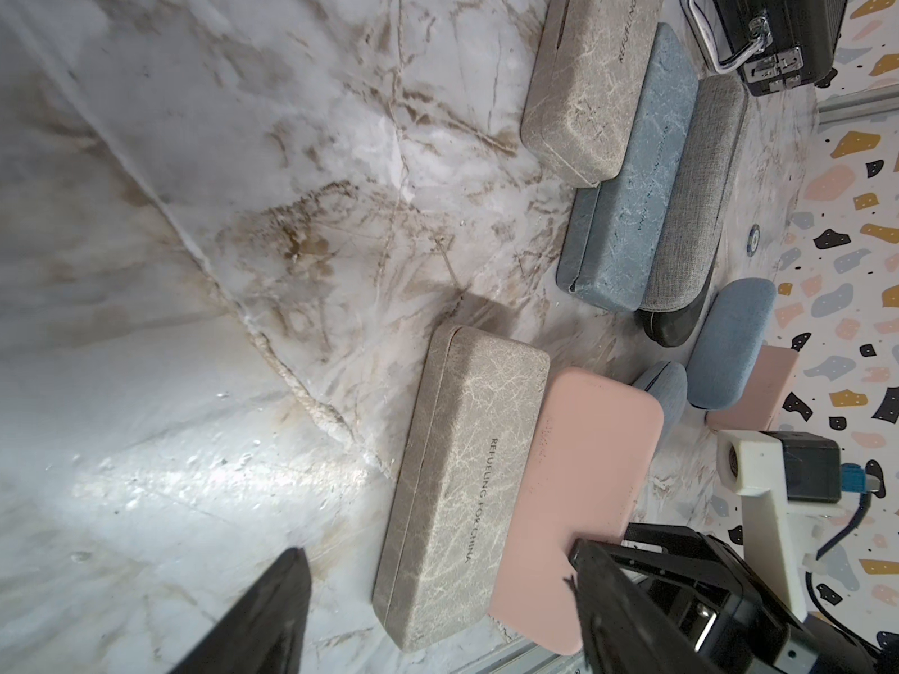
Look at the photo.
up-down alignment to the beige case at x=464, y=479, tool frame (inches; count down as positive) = 2
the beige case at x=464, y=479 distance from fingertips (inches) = 4
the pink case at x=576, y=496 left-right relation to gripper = right
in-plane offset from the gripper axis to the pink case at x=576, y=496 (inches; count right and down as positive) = [3, 4]
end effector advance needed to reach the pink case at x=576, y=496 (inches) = 4
